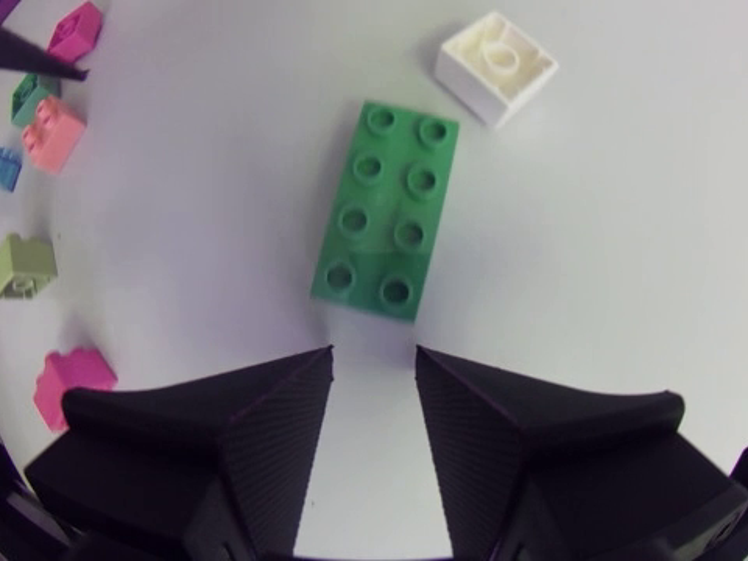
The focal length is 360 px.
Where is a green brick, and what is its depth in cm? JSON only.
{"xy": [388, 209], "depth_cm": 10.0}
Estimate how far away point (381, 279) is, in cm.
9.8
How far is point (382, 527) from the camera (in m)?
0.11
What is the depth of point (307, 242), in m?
0.12
